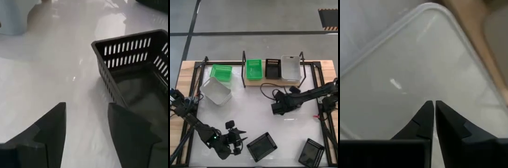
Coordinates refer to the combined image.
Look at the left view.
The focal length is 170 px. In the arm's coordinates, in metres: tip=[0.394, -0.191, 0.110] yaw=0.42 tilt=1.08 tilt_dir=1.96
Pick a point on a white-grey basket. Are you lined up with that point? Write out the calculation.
White-grey basket: pixel (2, 7)
Spot straight below the gripper: (77, 155)
Error right in the picture ≈ -0.128 m
Error up in the picture ≈ 0.219 m
Picture right, in the arm's axes = (cos(yaw), sin(yaw)) = (cos(0.42), sin(0.42)) = (0.913, 0.408)
Picture up, in the arm's axes = (-sin(yaw), cos(yaw)) = (-0.408, 0.913)
Move = error right × picture right + error up × picture up = -0.128 × (0.913, 0.408) + 0.219 × (-0.408, 0.913) = (-0.206, 0.148) m
Goal = tip + move = (0.394, -0.191) + (-0.206, 0.148) = (0.188, -0.043) m
Distance to move = √((-0.206)² + 0.148²) = 0.254 m
Lined up (within 0.02 m)? 0.254 ≥ 0.02, so no
